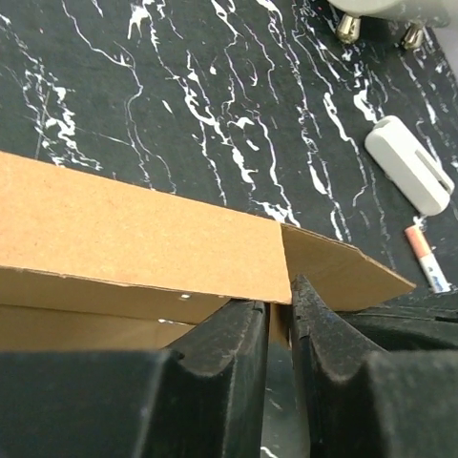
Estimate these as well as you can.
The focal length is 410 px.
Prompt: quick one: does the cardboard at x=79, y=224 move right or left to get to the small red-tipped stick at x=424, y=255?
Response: right

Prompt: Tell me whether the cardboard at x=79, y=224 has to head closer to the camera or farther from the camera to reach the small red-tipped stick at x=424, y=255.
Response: farther

